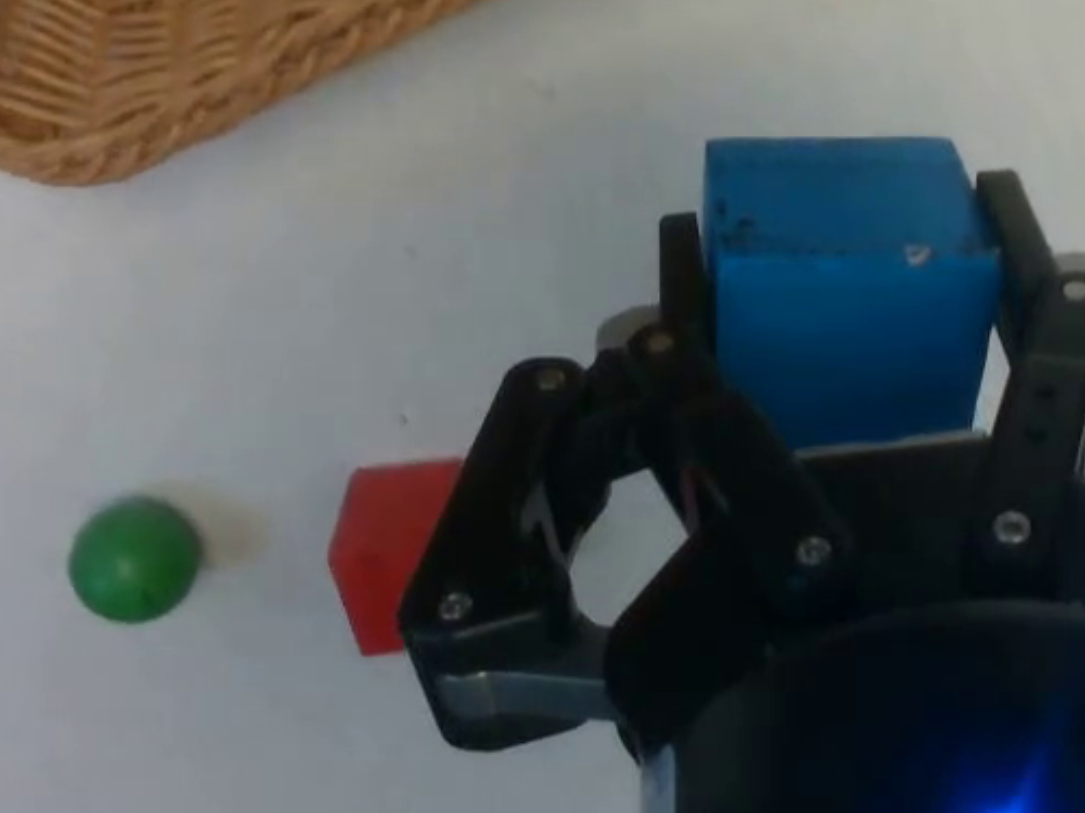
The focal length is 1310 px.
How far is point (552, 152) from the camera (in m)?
0.417
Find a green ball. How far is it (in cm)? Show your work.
Location: (139, 553)
Edge pixels: (135, 497), (135, 621)
Apparent size = 621 - 497 = 124 px
Actual size ≈ 4.5 cm
Distance from the camera = focal length × actual size / apparent size = 1310 × 4.5 / 124 = 47.5 cm
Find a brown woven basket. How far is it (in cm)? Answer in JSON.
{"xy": [152, 18], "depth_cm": 36.6}
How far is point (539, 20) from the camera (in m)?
0.392
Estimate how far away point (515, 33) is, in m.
0.394
